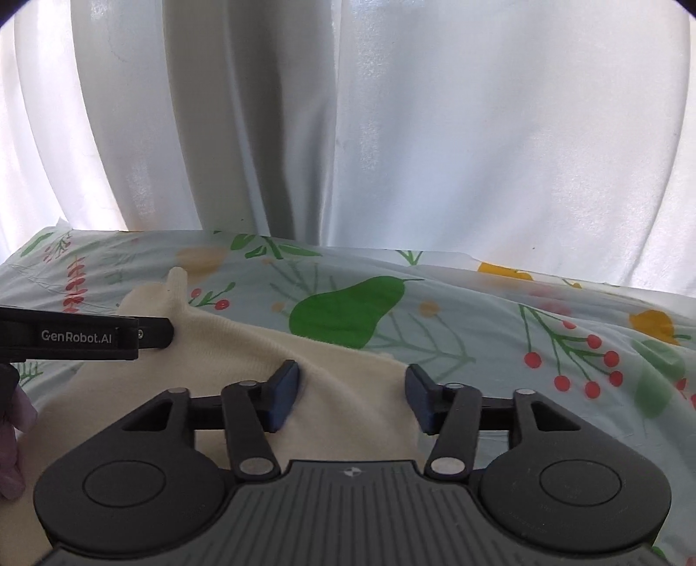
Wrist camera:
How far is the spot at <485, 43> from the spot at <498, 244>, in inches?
Around 8 in.
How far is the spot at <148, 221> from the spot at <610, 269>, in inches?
Around 22 in.
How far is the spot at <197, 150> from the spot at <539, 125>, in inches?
Around 12 in.
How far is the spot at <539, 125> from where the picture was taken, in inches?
It's 8 in away.
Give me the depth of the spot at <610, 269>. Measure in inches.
It's 10 in away.
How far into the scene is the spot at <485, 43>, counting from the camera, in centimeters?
Its depth is about 18 cm.
